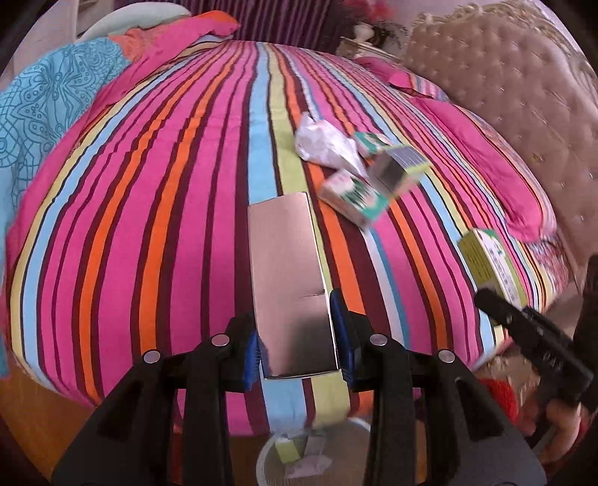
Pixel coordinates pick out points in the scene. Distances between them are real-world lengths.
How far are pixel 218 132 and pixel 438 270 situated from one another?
34.8 cm

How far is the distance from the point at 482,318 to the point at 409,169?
0.219 metres

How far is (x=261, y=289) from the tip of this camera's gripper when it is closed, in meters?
0.047

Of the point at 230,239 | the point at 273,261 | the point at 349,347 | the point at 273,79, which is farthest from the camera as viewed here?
the point at 273,79

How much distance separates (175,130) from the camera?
0.908 ft

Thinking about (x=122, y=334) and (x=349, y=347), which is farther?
(x=122, y=334)

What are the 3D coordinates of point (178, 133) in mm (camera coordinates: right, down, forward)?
(-175, -160, 273)

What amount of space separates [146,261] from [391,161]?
0.284 metres

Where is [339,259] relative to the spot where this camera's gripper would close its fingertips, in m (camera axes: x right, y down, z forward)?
(0.039, -0.020, 0.085)

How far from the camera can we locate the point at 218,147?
271 millimetres

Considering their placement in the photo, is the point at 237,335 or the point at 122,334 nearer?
the point at 237,335

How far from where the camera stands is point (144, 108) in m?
0.303

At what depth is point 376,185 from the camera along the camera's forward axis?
285 mm

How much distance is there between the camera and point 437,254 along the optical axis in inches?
10.02

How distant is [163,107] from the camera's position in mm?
311

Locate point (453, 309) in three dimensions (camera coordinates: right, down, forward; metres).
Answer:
(0.178, 0.076, 0.213)

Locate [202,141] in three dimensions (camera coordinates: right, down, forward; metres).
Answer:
(-0.131, -0.140, 0.273)

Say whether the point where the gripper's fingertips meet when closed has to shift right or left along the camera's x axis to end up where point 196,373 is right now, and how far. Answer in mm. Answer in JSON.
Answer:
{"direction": "left", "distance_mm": 31}

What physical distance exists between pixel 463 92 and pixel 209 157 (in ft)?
4.268

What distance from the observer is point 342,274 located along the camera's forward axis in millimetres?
207

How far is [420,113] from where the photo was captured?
0.663 metres

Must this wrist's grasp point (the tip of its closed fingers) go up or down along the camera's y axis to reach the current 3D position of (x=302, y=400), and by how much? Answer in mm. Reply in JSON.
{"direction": "down", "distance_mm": 86}

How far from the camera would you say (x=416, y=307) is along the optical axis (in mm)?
205

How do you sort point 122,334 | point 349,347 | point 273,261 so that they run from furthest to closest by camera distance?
point 122,334
point 273,261
point 349,347

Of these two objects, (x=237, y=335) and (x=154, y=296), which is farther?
(x=154, y=296)

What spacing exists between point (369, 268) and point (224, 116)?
0.316 metres

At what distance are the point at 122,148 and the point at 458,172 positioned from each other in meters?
0.664
